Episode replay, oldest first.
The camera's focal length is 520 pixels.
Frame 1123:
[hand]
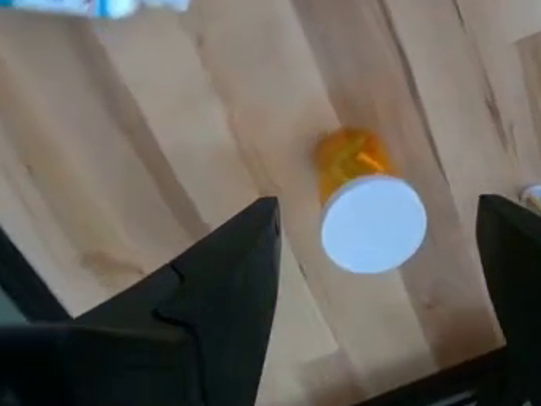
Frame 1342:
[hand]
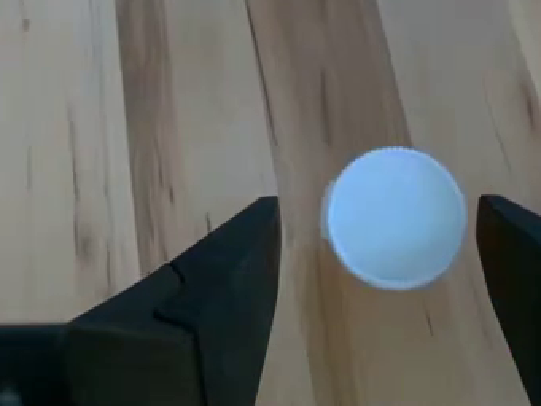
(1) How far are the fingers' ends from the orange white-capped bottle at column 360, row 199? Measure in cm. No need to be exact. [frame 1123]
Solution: 10
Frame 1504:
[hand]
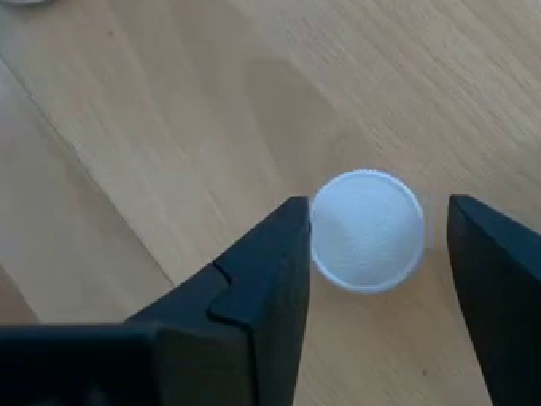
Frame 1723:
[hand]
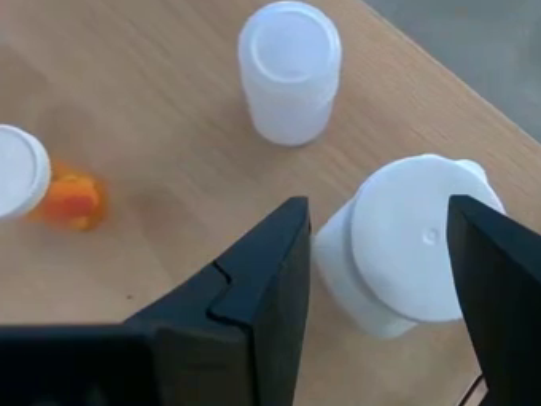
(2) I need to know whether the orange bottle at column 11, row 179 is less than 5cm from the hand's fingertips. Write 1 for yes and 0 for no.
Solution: 0
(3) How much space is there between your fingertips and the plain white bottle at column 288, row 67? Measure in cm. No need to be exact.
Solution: 6
